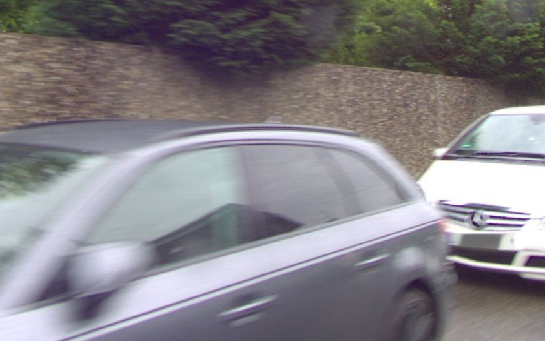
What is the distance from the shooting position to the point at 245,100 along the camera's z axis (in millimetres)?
8876

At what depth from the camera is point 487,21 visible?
1433 centimetres

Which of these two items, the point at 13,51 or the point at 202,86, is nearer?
the point at 13,51

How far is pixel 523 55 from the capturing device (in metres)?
15.5

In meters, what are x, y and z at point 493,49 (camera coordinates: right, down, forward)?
(4.60, -2.51, 14.69)

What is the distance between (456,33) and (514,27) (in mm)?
1365

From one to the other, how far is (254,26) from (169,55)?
1.13m

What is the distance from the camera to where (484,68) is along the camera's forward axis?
50.3ft

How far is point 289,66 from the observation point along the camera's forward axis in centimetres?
896

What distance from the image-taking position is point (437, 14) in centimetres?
1600

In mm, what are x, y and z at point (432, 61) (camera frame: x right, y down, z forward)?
(3675, -2491, 15942)

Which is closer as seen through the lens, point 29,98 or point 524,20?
point 29,98

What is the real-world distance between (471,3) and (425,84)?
296 cm

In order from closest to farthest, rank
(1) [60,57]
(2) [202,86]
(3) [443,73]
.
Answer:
(1) [60,57]
(2) [202,86]
(3) [443,73]

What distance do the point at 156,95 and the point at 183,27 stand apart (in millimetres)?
897

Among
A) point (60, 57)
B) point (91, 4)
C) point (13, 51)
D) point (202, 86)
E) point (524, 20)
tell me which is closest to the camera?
point (13, 51)

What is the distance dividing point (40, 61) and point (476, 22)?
438 inches

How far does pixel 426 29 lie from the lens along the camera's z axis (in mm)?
14971

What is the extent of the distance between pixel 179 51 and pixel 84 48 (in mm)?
1438

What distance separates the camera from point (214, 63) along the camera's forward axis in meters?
8.07

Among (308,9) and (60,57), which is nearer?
(60,57)

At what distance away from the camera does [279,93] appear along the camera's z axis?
9.49 m

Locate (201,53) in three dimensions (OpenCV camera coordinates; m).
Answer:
(-0.89, -1.39, 7.95)
